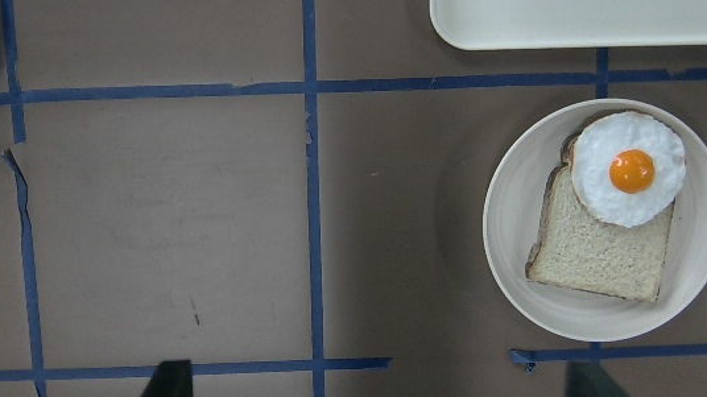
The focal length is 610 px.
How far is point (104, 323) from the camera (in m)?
0.527
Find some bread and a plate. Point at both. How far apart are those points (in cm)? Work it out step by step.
Bread: pixel (582, 253), depth ≈ 50.5 cm
Plate: pixel (570, 313), depth ≈ 51.8 cm
Difference across the image ≈ 5.3 cm
Depth difference = 51.8 - 50.5 = 1.3 cm
Total distance = √(difference across the image² + depth difference²) = √(5.3² + 1.3²) = 5.5 cm
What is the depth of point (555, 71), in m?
0.507
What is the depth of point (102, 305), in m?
0.525
